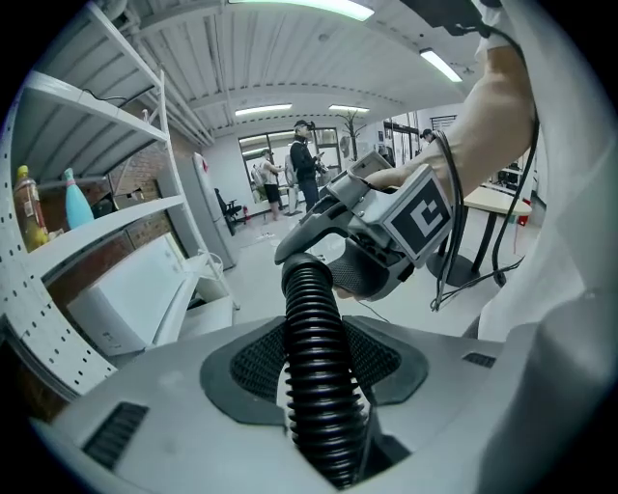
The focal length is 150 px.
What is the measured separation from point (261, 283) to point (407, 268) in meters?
1.56

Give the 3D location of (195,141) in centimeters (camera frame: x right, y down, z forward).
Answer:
(-302.6, -273.1, 269.4)

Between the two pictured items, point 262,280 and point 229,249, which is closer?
point 262,280

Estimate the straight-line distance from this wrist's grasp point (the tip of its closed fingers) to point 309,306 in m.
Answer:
0.01

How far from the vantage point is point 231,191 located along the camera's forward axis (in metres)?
4.00

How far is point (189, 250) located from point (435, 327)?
258.1cm

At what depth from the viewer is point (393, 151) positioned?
17.242 feet

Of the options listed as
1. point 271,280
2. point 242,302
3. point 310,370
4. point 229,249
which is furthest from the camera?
point 229,249

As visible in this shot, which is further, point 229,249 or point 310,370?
point 229,249

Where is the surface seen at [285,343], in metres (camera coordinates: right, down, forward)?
(-0.021, 0.075, 0.099)

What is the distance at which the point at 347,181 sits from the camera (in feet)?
0.46

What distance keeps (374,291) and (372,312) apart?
1035 mm

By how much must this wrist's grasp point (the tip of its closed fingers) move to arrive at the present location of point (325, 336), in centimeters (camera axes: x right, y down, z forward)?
(0.2, 1.4, -1.1)

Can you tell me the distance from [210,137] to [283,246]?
4.85m

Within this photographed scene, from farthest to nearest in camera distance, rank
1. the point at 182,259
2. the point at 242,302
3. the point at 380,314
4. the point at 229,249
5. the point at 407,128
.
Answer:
1. the point at 407,128
2. the point at 229,249
3. the point at 242,302
4. the point at 380,314
5. the point at 182,259

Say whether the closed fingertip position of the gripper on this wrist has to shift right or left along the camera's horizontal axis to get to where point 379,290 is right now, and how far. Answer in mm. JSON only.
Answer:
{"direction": "right", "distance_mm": 63}

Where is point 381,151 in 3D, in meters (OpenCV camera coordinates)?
(2.854, -3.872, 5.049)

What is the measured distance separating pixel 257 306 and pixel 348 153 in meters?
2.15

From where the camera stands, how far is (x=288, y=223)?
3184 millimetres

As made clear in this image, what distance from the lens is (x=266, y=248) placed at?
88.44 inches

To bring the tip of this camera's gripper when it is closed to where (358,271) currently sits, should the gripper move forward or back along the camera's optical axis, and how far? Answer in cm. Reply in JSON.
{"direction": "forward", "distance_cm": 6.5}

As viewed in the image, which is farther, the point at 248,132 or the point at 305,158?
the point at 248,132

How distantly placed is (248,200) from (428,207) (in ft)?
16.13

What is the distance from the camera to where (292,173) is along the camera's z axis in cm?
200.0

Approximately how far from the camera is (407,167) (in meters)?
0.13

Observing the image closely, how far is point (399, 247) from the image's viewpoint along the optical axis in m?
0.12

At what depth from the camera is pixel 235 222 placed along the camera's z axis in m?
4.02
